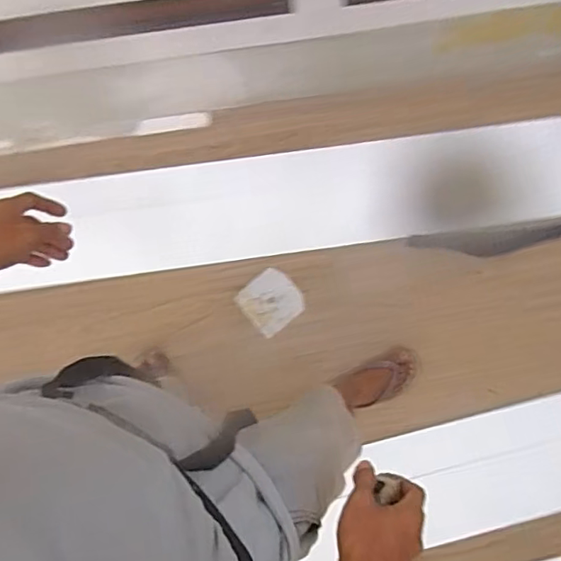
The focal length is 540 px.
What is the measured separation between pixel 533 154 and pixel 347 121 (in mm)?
509

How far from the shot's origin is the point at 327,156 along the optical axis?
144.9cm

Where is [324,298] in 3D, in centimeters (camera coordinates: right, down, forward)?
(11.7, 4.5, 140.4)

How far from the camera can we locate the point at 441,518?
1300 millimetres

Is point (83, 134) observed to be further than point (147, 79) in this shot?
Yes

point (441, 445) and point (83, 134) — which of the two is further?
point (83, 134)

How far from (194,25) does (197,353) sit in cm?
77.1

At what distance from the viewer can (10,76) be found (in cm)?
120.0

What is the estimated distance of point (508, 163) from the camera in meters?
1.39

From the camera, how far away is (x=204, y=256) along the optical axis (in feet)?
4.64

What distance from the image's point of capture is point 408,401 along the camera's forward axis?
1348mm

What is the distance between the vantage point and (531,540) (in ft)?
4.15

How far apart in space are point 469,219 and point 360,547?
1.09 meters

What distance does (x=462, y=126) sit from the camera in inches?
58.33

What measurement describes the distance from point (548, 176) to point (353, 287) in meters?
0.60

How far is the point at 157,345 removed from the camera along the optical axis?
1.41 meters

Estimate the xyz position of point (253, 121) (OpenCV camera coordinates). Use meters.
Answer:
(-0.070, -0.431, 1.450)

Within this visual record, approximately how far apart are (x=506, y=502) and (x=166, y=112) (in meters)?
1.32

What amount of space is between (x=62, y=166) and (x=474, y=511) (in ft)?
4.60

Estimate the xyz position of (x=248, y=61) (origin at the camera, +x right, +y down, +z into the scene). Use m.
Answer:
(-0.073, -0.516, 1.259)
